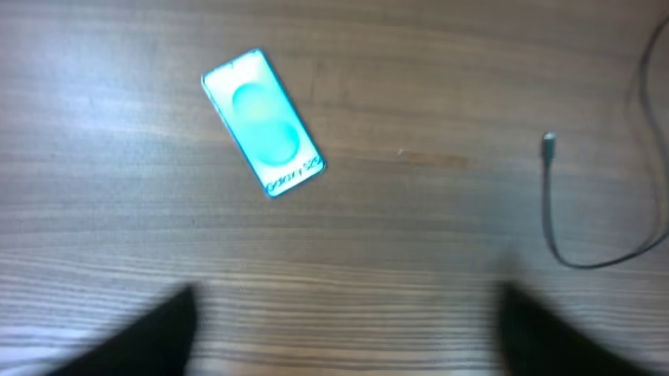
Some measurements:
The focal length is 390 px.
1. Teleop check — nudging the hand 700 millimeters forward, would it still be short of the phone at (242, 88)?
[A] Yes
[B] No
B
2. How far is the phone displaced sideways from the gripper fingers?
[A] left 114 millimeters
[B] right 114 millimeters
A
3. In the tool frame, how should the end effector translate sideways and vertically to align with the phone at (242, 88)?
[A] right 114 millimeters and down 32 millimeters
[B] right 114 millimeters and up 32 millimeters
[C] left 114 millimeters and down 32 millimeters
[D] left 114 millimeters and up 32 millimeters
C
